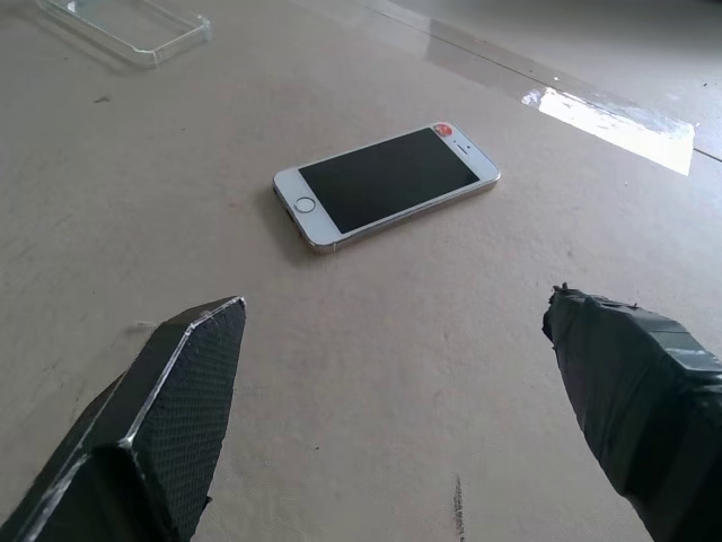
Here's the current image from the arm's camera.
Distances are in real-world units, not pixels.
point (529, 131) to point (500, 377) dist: 17 cm
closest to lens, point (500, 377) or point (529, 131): Point (500, 377)
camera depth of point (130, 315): 18 cm
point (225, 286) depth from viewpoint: 19 cm
